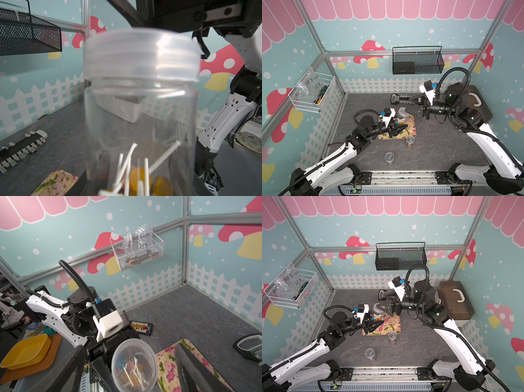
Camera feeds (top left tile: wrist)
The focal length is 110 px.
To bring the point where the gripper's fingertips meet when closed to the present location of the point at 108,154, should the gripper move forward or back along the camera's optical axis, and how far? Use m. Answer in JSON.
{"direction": "back", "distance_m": 0.033}

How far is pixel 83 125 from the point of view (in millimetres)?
593

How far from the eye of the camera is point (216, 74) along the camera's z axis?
564 mm

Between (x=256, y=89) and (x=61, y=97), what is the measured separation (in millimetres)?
900

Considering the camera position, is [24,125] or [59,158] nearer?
[59,158]

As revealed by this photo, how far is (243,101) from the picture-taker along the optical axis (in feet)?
0.985

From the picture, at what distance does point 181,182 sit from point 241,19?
141 mm

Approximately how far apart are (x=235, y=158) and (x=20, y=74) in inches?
42.48

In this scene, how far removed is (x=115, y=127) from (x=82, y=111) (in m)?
0.653

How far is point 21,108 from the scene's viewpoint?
545 mm

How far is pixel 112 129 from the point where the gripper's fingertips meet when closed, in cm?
3.3

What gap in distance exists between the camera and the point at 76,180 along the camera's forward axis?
372 millimetres

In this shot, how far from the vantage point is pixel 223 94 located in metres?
0.587

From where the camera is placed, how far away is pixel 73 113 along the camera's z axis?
2.172ft

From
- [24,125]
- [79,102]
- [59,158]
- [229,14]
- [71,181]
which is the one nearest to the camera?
[229,14]

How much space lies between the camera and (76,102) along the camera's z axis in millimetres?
765

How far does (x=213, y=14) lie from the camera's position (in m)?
0.105

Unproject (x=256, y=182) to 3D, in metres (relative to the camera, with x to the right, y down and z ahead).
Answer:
(0.529, 0.337, 0.438)

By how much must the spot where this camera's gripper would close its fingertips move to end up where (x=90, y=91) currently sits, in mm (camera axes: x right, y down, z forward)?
(-46, -54, 14)

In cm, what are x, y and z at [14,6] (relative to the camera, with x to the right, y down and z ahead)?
(-41.7, -30.8, 41.4)

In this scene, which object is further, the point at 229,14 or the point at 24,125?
the point at 24,125

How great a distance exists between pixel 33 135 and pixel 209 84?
881mm

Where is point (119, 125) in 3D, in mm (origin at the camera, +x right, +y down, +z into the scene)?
(-10, 24, 106)

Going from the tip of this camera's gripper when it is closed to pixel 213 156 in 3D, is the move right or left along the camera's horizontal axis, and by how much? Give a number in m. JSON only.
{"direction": "right", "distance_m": 0.282}

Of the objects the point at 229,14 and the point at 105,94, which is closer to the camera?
the point at 105,94

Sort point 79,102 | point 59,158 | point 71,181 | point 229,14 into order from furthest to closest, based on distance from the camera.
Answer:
point 79,102 > point 59,158 > point 71,181 > point 229,14

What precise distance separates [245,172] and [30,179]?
2.764ft
